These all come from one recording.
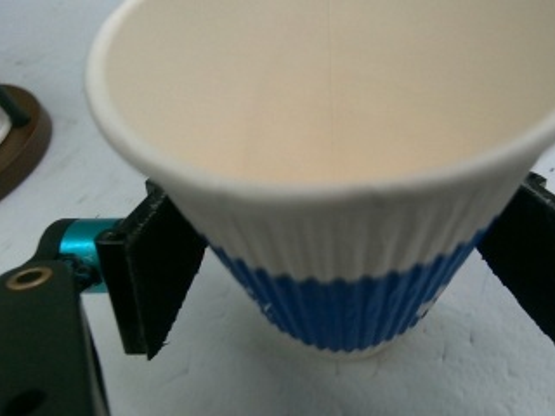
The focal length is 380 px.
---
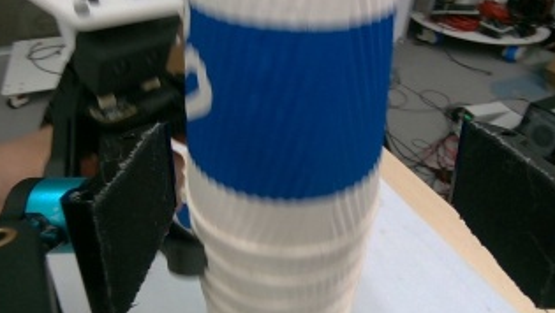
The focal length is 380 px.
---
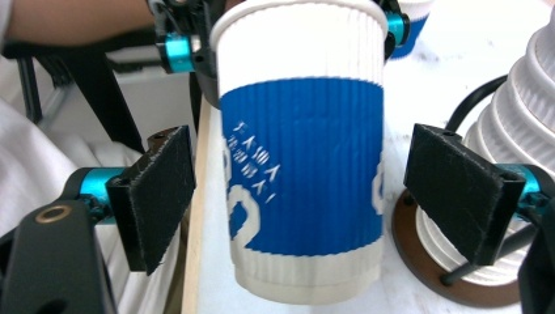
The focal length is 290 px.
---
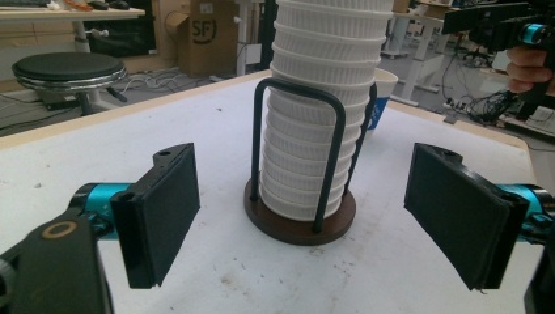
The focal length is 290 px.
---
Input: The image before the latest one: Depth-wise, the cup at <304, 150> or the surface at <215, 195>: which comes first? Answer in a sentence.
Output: I'd say the cup at <304, 150>.
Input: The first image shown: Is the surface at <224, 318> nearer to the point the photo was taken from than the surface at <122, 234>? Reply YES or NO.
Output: NO
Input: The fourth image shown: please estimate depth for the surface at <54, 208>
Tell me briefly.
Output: Roughly 9.5 inches from the viewpoint.
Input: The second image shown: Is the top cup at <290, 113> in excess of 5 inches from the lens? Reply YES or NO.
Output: NO
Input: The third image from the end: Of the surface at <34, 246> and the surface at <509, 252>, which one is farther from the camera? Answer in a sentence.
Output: The farther one is the surface at <509, 252>.
